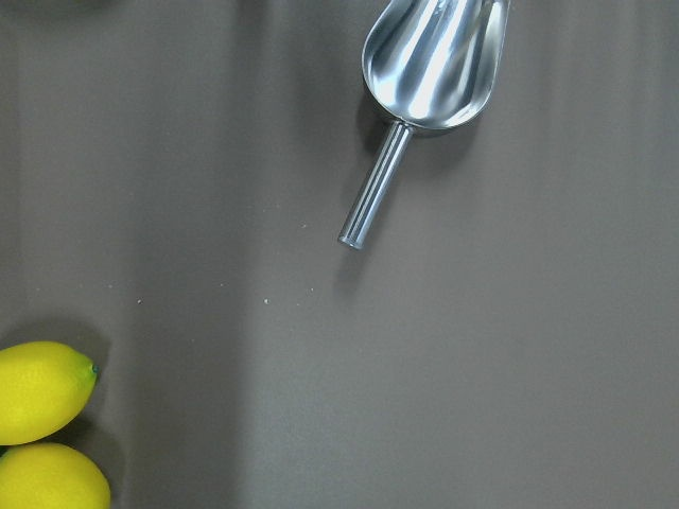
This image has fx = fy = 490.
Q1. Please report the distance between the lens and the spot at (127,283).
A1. It's roughly 38.2 cm from the lens.

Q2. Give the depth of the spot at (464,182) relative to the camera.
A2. The camera is 39.4 cm from the spot at (464,182).

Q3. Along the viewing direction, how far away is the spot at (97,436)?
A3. I'd say 38.3 cm.

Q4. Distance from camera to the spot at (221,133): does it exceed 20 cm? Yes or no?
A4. yes

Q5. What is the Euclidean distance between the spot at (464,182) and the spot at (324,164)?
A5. Looks like 11.3 cm.

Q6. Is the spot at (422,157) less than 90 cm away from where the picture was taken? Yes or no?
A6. yes

